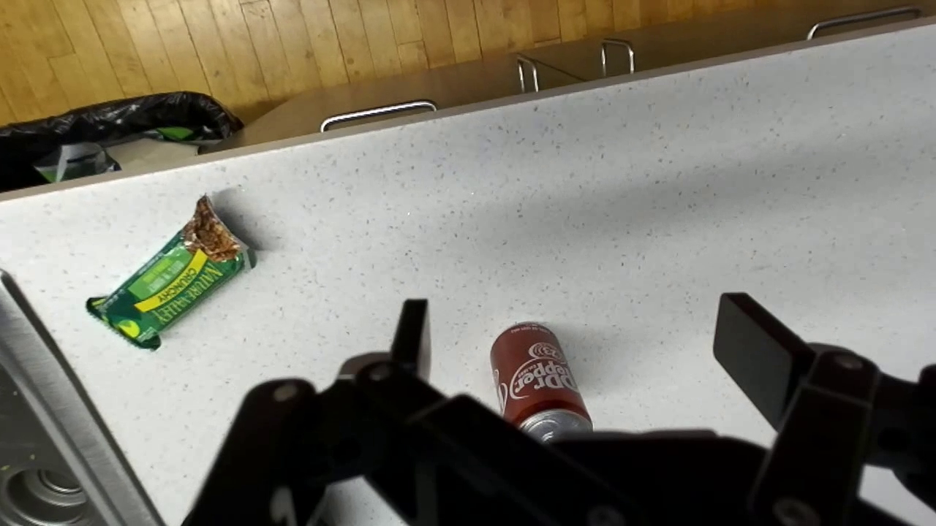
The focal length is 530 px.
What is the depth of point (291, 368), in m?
0.423
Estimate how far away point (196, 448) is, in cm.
44.7
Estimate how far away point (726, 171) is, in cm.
38.6
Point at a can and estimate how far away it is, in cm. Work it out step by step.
Location: (537, 373)
Edges: (499, 400), (571, 370)
Apparent span = sqrt((571 - 499)^2 + (400 - 370)^2) = 78 px
Actual span: about 5.4 cm
Depth = focal length * actual span / apparent span = 530 * 5.4 / 78 = 36.7 cm
